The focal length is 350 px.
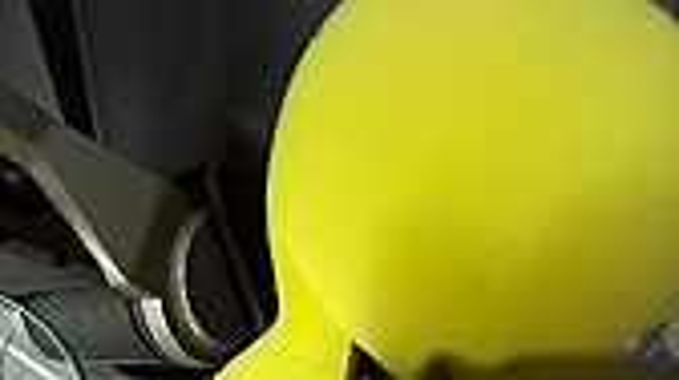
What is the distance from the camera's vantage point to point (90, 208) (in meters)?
0.201

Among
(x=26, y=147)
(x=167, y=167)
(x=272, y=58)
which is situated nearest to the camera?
(x=26, y=147)

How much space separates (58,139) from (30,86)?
21.5cm

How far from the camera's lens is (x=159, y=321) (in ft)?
0.721

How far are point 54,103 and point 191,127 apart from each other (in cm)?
15.3

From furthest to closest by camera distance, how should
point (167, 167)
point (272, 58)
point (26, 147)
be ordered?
point (167, 167) > point (272, 58) > point (26, 147)

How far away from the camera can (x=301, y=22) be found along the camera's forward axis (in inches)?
9.30

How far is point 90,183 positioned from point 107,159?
0.067ft

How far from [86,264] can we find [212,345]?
9.4 cm

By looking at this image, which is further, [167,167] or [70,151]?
[167,167]

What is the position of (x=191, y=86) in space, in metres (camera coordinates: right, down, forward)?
(-0.122, -0.094, 0.312)

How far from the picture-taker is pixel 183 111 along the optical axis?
320mm

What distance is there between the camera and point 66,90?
0.356 meters

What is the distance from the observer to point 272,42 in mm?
247

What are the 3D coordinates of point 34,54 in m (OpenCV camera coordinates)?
(-0.286, -0.134, 0.339)

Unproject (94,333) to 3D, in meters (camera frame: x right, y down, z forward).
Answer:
(-0.164, 0.098, 0.245)

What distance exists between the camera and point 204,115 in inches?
12.27

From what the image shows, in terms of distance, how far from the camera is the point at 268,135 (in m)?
0.268

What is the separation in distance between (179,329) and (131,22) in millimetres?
285

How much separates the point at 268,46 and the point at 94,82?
228 millimetres

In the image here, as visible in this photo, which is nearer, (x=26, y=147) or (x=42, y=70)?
(x=26, y=147)

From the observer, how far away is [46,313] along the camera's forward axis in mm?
261

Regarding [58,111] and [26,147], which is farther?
[58,111]
